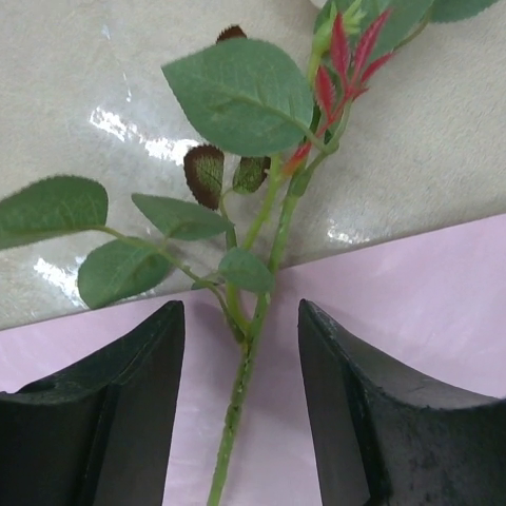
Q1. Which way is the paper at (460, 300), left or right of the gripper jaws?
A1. Right

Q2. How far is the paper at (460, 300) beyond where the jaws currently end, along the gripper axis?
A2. Around 0.7cm

